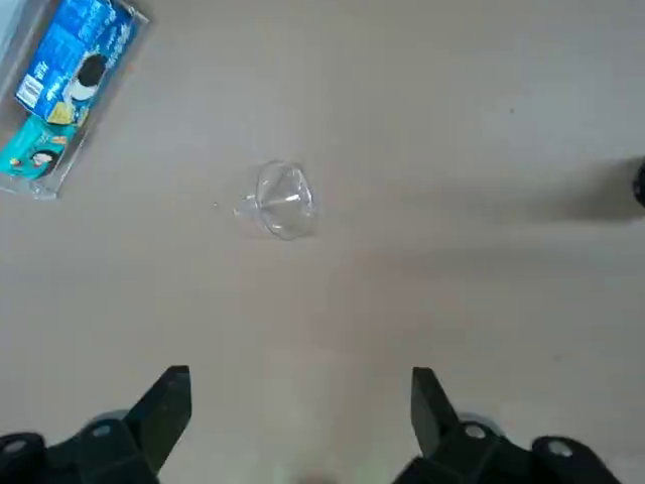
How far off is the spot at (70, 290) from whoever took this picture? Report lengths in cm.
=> about 64.7 cm
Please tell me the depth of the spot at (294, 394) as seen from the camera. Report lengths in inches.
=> about 26.2 in
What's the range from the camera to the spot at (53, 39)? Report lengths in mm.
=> about 492 mm
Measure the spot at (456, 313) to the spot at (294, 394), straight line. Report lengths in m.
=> about 0.302 m
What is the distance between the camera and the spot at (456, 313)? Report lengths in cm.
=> about 61.7 cm
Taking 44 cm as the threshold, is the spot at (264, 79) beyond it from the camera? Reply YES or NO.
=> YES
